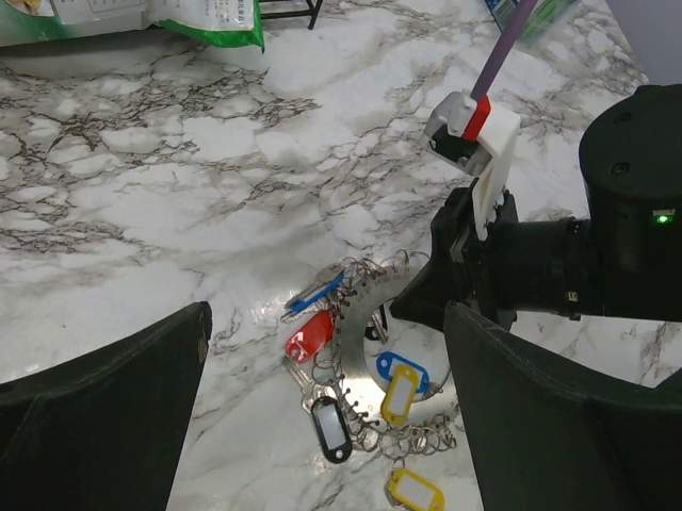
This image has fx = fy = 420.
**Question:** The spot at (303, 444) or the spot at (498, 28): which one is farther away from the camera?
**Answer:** The spot at (498, 28).

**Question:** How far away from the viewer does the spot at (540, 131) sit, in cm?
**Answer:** 50 cm.

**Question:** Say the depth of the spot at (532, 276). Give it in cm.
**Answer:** 23 cm.

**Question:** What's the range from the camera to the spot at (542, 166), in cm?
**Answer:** 48 cm.

